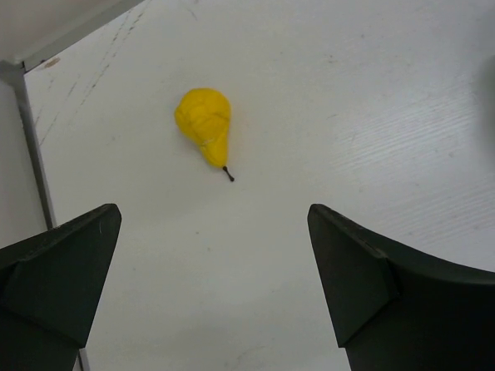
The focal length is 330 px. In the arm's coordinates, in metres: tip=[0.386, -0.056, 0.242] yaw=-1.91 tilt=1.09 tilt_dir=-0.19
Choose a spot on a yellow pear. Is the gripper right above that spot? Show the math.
Yellow pear: at (204, 109)
Where the gripper would land: (276, 226)
Error right in the picture ≈ -0.066 m
Error up in the picture ≈ 0.125 m
Picture right, in the arm's axes = (cos(yaw), sin(yaw)) = (cos(-1.91), sin(-1.91)) = (-0.333, -0.943)
Picture up, in the arm's axes = (-sin(yaw), cos(yaw)) = (0.943, -0.333)
Move = error right * picture right + error up * picture up = -0.066 * (-0.333, -0.943) + 0.125 * (0.943, -0.333) = (0.140, 0.021) m
Goal = tip + move = (0.386, -0.056) + (0.140, 0.021) = (0.526, -0.035) m
Length of the move = sqrt(0.140^2 + 0.021^2) = 0.142 m
Lined up (within 0.02 m)? 0.142 >= 0.02, so no
